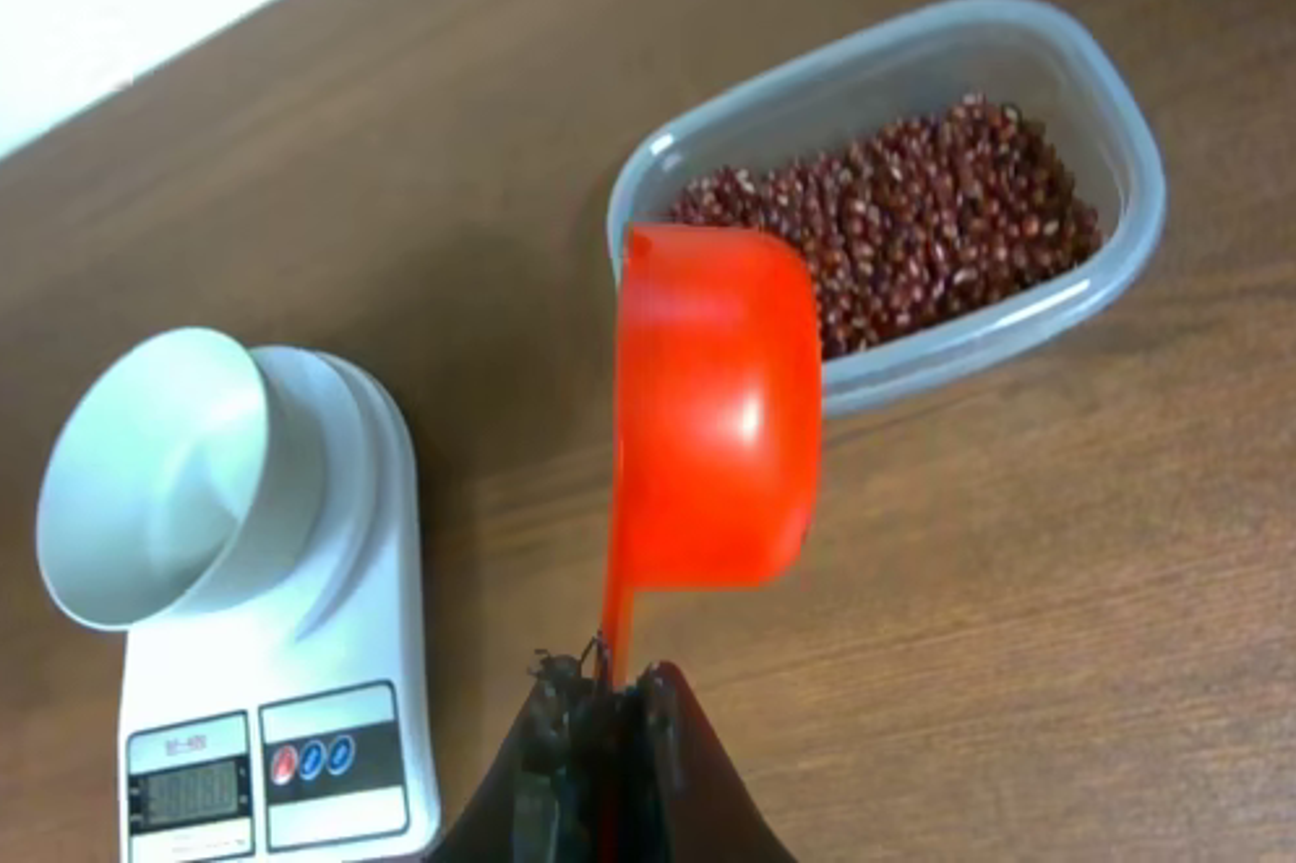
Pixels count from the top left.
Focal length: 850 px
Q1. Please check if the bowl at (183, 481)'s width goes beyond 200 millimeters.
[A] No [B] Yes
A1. [A]

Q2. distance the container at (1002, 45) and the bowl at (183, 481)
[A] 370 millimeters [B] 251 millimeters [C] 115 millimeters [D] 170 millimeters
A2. [A]

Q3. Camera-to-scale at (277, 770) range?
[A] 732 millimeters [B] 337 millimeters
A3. [B]

